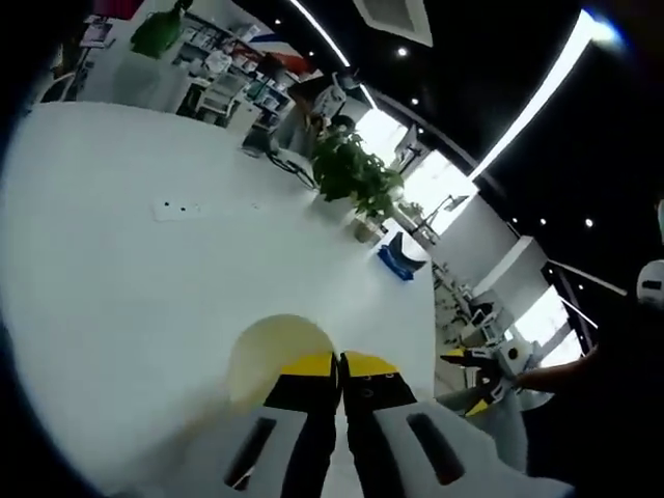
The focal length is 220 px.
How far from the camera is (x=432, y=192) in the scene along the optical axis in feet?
17.312

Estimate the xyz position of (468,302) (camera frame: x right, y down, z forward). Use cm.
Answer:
(220.3, 90.6, 312.3)

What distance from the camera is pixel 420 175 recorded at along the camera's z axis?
5367 mm

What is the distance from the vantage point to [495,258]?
4.609 metres

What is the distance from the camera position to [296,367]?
89 millimetres

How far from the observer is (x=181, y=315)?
19.7 cm

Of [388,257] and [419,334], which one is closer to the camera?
[419,334]

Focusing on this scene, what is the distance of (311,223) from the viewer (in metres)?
0.650

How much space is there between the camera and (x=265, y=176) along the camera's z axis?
0.686m

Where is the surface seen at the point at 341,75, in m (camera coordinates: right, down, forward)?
(0.041, -1.412, 1.385)

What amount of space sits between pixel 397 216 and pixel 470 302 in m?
1.870

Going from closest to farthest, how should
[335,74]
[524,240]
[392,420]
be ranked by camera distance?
[392,420] → [335,74] → [524,240]

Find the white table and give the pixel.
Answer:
[125,279]

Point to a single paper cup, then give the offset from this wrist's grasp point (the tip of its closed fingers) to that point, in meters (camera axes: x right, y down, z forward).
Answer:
(275,353), offset (-0.031, 0.007, -0.017)

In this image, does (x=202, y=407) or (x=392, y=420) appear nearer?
(x=392, y=420)

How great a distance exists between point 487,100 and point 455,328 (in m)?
3.945

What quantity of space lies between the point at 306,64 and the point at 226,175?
609.1cm

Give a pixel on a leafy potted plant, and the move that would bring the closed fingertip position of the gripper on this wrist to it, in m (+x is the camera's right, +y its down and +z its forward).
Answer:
[353, 171], offset (0.054, -0.289, 0.531)

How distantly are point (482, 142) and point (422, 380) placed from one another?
4.731 m

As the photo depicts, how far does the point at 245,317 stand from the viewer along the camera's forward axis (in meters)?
0.263
